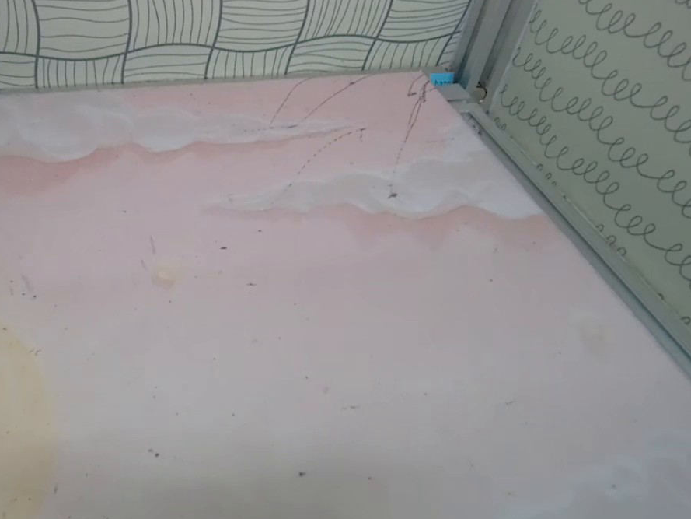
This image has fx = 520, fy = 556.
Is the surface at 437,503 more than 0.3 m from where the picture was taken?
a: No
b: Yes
a

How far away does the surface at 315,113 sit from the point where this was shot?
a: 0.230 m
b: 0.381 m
b

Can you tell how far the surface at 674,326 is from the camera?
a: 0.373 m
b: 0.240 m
a

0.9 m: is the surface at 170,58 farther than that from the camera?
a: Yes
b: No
b

